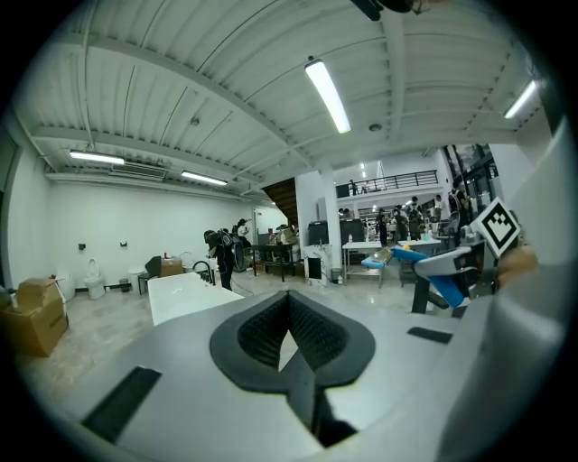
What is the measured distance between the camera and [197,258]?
368.5cm

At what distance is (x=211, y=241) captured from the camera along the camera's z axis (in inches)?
80.74

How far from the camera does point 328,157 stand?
290.2 centimetres

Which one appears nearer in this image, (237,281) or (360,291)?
(360,291)

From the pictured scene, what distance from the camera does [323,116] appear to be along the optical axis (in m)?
1.779

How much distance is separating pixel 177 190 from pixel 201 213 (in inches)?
41.55

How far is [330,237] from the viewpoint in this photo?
289.5cm

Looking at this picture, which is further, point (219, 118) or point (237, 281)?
point (237, 281)

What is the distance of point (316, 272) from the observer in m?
2.606

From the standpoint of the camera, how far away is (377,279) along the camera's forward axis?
2.412 metres

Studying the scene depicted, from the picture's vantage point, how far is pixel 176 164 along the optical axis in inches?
99.01

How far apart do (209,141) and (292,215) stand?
3.754m

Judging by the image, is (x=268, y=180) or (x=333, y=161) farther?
(x=268, y=180)

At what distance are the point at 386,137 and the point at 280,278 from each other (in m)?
4.018

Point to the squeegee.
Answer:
(433,272)

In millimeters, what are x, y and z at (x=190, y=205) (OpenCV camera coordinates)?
(-2936, -654, 3615)

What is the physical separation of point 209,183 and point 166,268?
2.771 m

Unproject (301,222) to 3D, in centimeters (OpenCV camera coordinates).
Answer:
(38.0, -11.4, 354.5)
